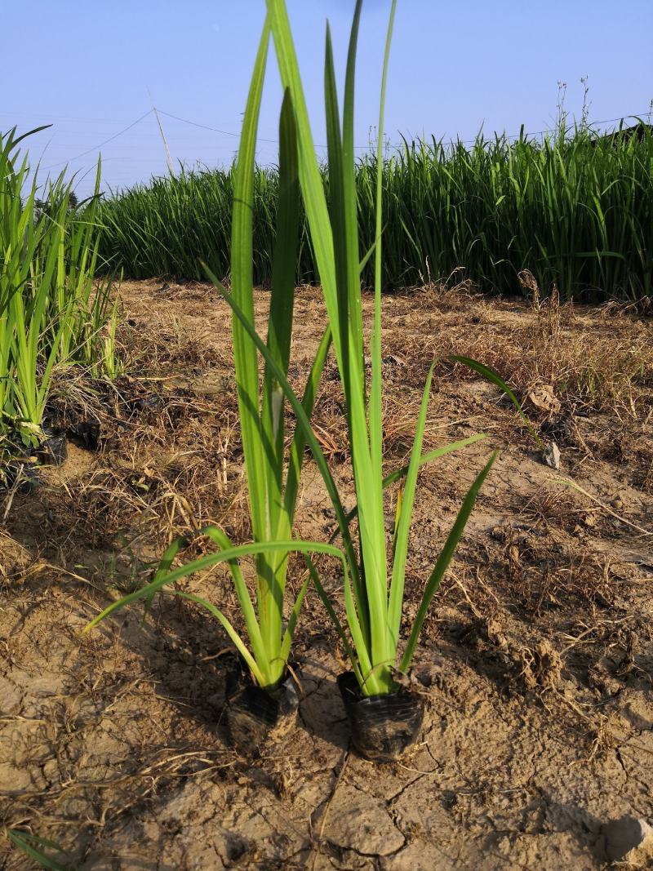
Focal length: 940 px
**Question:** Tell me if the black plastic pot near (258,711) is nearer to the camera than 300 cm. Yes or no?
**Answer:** Yes

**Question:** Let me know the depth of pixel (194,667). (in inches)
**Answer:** 50.1 in

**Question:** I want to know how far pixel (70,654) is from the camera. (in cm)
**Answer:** 130.0 cm

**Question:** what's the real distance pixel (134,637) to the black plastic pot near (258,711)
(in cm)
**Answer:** 30.1 cm

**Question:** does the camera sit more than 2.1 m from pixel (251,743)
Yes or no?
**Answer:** No

